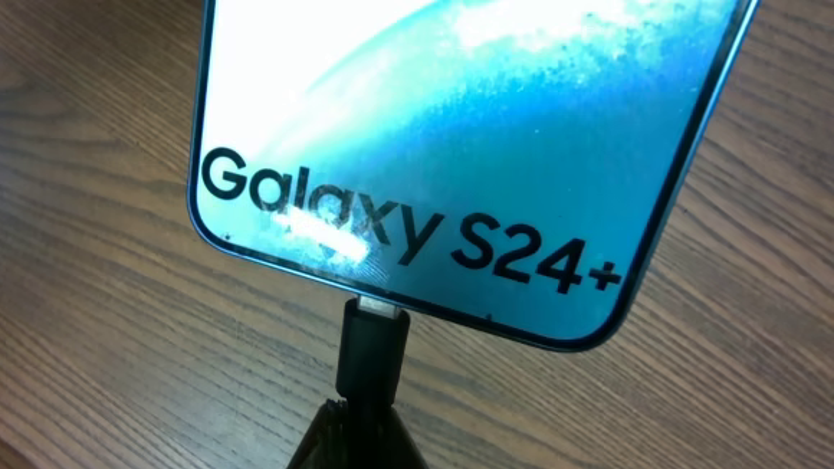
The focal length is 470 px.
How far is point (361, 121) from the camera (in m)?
0.07
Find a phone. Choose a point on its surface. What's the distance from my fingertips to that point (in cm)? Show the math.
Where the fingertips would meet: pixel (368, 428), depth: about 9.5 cm
Phone: pixel (446, 143), depth: about 7.0 cm
Forward = object depth - fingertip depth = 7.0 - 9.5 = -2.5 cm
Right of the fingertips: about 1.2 cm
Down from the fingertips: about -5.2 cm
Total distance = sqrt(forward^2 + right^2 + down^2) = sqrt((-2.5)^2 + 1.2^2 + (-5.2)^2) = 5.9 cm
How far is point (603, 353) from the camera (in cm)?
22.0
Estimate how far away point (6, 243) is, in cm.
26.3
